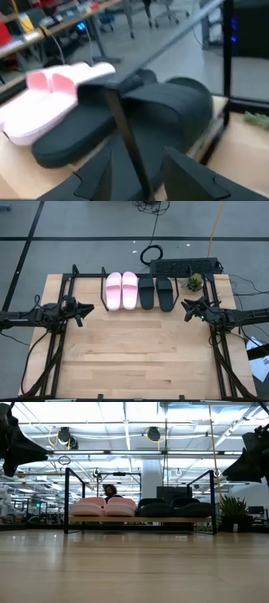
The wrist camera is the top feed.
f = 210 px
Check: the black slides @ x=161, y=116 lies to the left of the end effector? No.
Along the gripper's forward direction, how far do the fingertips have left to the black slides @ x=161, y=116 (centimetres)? About 14.1 centimetres.
